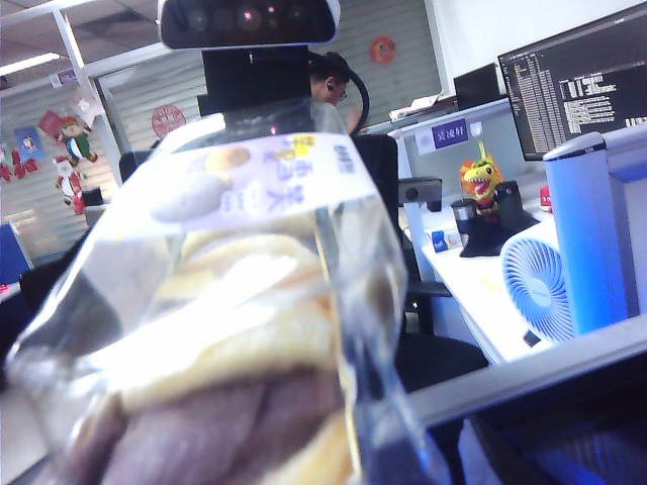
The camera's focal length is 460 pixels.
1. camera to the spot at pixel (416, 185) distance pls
The depth is 249 millimetres.
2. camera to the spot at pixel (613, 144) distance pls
The depth is 419 millimetres.
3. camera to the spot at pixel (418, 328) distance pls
The depth is 1569 millimetres.
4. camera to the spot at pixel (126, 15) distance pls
The depth is 3276 millimetres.
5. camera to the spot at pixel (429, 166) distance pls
The depth is 1548 millimetres.
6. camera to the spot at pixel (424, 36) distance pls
The depth is 2829 millimetres.
